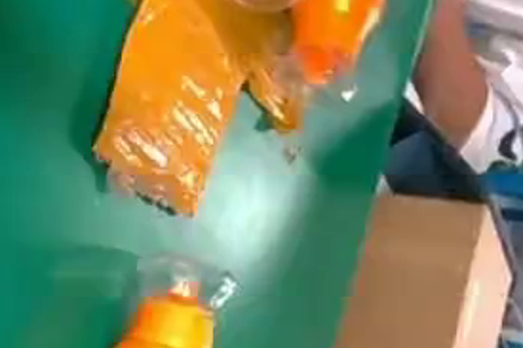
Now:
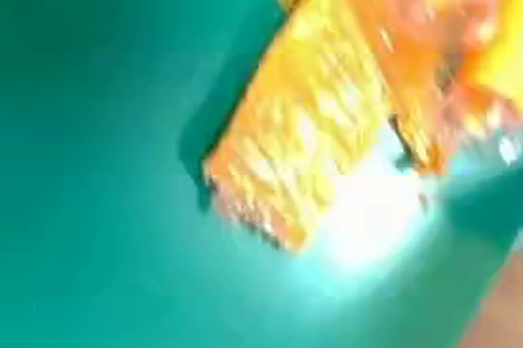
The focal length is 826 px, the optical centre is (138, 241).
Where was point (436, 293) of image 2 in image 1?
[321, 242]
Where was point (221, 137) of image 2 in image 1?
[104, 122]
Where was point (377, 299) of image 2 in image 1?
[271, 253]
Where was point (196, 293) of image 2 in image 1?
[112, 267]
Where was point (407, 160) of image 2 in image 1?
[266, 121]
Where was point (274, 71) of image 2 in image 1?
[136, 58]
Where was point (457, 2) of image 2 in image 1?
out of view
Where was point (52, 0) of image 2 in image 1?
out of view
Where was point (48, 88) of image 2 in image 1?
out of view
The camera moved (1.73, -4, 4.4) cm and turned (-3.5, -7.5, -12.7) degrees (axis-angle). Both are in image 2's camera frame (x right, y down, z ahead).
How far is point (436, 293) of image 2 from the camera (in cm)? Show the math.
Match in image 1: (321, 242)
Lens distortion: small
With the camera's turn undone = (321, 242) rotated by (3.5, 7.5, 12.7) degrees = (438, 245)
Parallax in y = 245 − 293 = -48 px
Pixels from centre = 245 − 241 = 4 px
Depth = (focal length × move down − pixels from centre × move ahead) / parallax = (826 × (-4) − 4 × 4.4) / (-48) = (-3304 − 17.6) / (-48) = -3321.6 / (-48) = 69.2 cm
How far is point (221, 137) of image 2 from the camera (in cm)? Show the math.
Match in image 1: (104, 122)
Lens distortion: small
With the camera's turn undone = (104, 122) rotated by (3.5, 7.5, 12.7) degrees = (245, 77)
Parallax in y = 77 − 137 = -60 px
Pixels from centre = 77 − 241 = -164 px
Depth = (focal length × move down − pixels from centre × move ahead) / parallax = (826 × (-4) − (-164) × 4.4) / (-60) = (-3304 − (-721.6)) / (-60) = -2582.4 / (-60) = 43.0 cm
